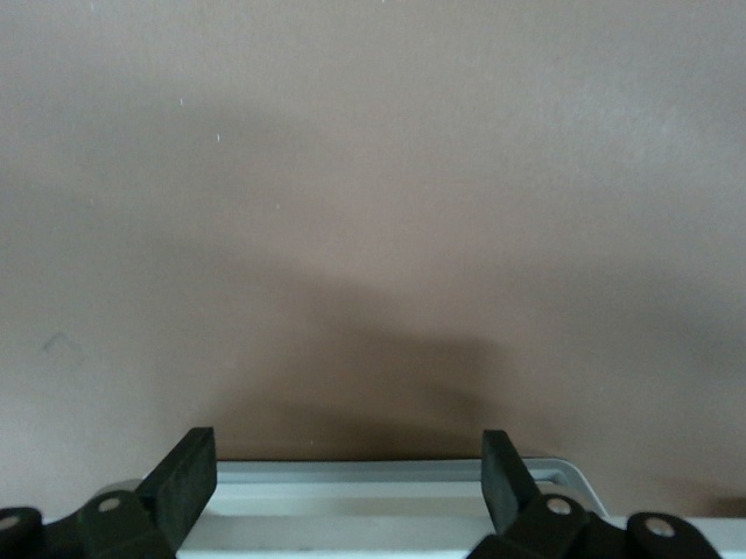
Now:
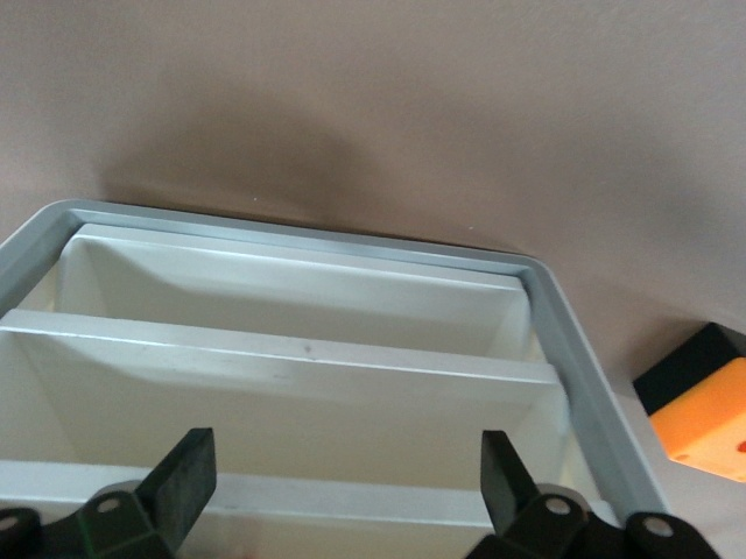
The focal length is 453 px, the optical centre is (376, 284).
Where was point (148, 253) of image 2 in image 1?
[230, 503]
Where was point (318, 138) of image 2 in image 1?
[360, 390]
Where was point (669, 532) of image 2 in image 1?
on the gripper
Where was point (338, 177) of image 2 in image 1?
[379, 417]
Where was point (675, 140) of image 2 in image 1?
[648, 349]
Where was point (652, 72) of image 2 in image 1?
[608, 307]
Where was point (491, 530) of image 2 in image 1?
on the gripper
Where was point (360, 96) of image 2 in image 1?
[388, 357]
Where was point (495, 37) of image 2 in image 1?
[481, 305]
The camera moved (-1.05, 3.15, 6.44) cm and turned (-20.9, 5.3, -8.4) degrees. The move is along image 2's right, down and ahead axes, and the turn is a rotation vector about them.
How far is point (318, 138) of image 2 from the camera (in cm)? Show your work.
Same point in image 1: (360, 390)
Lens distortion: small
Without the rotation = (360, 390) rotated by (20.9, -5.3, 8.4) degrees = (315, 217)
Shift in y = 217 - 138 = 79 px
Pixels from centre = 217 - 284 = -67 px
Depth = (focal length × move down - pixels from centre × move ahead) / shift = (453 × 3.15 - (-67) × 6.44) / 79 = (1426.95 - (-431.48)) / 79 = 1858.43 / 79 = 23.5 cm
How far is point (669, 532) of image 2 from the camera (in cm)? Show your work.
Same point in image 1: it moves with the camera, so can't triangulate
Depth by eye ≈ 9.3 cm
